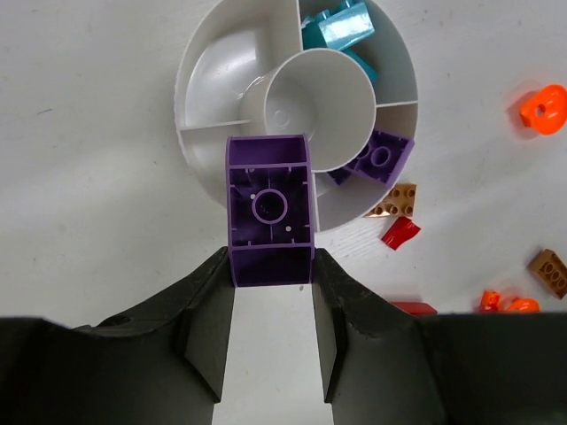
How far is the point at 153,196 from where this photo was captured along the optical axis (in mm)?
281

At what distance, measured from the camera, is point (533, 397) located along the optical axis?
2.9 cm

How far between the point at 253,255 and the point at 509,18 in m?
0.349

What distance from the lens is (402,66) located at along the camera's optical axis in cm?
20.9

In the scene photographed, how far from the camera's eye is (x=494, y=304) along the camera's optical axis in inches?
15.43

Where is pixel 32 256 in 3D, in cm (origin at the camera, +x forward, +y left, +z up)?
(27.0, 20.0, -3.1)

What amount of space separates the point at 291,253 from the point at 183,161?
0.570 feet

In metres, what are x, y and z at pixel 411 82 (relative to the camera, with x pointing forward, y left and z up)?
(0.209, -0.076, 0.082)

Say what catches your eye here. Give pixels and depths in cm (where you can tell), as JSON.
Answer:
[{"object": "purple brick", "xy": [270, 213], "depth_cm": 14.3}, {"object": "white dish", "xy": [190, 88]}]

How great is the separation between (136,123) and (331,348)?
241 mm

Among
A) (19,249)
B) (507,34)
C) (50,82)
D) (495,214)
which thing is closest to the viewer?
(50,82)

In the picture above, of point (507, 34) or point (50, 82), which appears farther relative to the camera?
point (507, 34)

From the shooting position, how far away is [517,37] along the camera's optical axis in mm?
327

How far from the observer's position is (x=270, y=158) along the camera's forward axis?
0.146 m

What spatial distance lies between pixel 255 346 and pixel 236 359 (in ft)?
0.073

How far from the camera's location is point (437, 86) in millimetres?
319

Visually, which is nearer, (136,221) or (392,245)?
(136,221)

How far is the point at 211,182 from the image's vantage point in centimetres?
20.5
